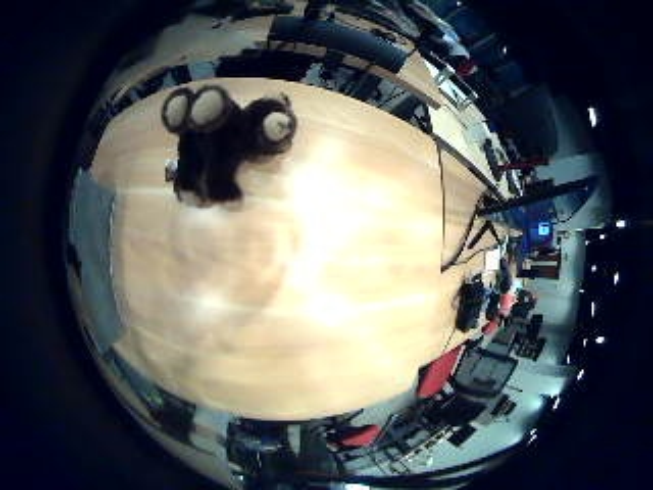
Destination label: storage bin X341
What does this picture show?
A fisheye view of a pale wooden table with a dark, fuzzy object with pale round ends on it, in a room with chairs, desks and screens around.
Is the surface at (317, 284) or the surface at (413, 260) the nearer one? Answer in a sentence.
Of the surface at (317, 284) and the surface at (413, 260), the lower depth value goes to the surface at (317, 284).
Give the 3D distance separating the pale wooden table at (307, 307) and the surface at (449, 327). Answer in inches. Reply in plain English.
Straight-line distance, the pale wooden table at (307, 307) to the surface at (449, 327): 21.2 in.
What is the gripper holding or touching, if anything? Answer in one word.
Nothing
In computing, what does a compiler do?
It translates source code written by a programmer into a form that a computer can run.
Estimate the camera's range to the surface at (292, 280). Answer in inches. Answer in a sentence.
The surface at (292, 280) has a depth from the camera of 8.5 in.
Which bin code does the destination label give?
Bin X341
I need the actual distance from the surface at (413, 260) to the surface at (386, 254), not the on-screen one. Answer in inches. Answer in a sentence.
The real-world distance between the surface at (413, 260) and the surface at (386, 254) is approximately 2.8 in.
